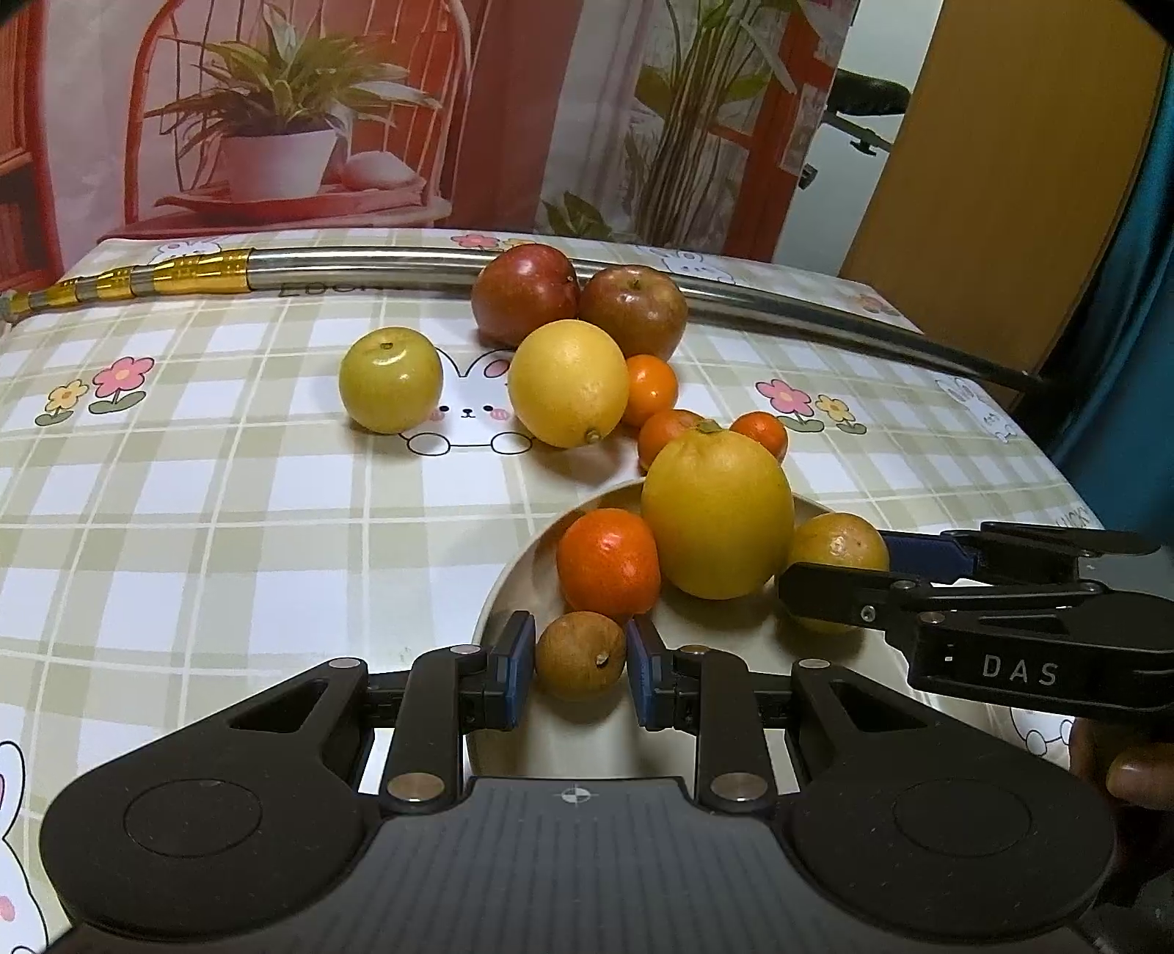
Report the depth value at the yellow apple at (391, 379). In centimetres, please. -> approximately 20.7 centimetres
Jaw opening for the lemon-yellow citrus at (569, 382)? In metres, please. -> approximately 0.053 metres
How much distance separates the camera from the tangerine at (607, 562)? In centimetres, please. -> approximately 15.8 centimetres
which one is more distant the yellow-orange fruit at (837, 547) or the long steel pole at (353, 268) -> the long steel pole
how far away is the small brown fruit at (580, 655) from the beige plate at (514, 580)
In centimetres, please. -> approximately 3.7 centimetres
